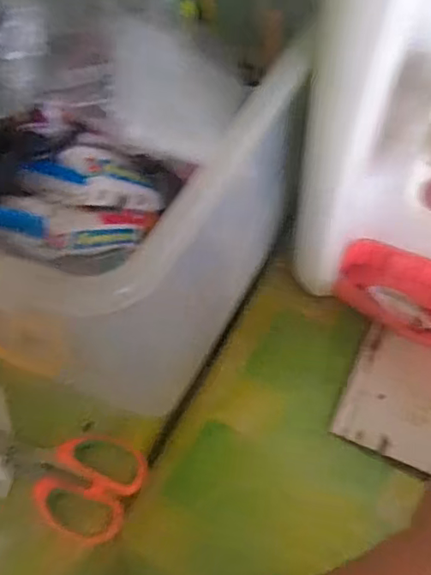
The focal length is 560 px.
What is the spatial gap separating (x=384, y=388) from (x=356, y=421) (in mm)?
41

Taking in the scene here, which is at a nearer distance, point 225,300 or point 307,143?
point 307,143

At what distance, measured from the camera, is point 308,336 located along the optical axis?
1.701 feet

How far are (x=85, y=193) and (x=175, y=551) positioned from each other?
0.269m

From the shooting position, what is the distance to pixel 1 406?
468mm

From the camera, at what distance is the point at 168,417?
18.17 inches

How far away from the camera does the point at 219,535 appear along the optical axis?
0.423 metres

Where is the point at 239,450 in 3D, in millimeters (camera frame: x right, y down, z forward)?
(19, 131, 450)

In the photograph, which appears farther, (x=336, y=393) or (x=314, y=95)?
(x=336, y=393)

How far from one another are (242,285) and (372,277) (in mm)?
133

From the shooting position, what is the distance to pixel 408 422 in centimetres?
46.8

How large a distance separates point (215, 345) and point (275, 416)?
0.081 metres

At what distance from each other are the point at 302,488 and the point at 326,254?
19.7cm

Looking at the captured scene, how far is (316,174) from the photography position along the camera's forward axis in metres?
0.440

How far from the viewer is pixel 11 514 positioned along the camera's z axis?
1.345 feet

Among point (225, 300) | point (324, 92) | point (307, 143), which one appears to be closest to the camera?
point (324, 92)

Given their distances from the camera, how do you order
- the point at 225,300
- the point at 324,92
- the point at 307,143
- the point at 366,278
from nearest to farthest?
the point at 324,92 → the point at 307,143 → the point at 225,300 → the point at 366,278

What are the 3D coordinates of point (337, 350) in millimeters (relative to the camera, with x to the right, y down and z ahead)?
(111, 58, 511)

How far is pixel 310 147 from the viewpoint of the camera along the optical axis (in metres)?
0.426

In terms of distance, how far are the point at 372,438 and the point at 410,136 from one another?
23.8 centimetres

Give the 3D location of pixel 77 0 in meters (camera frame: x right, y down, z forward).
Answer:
(-0.078, -0.162, 0.325)

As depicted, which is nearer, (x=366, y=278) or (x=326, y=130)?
(x=326, y=130)

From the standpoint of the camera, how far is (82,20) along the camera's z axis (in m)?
0.330
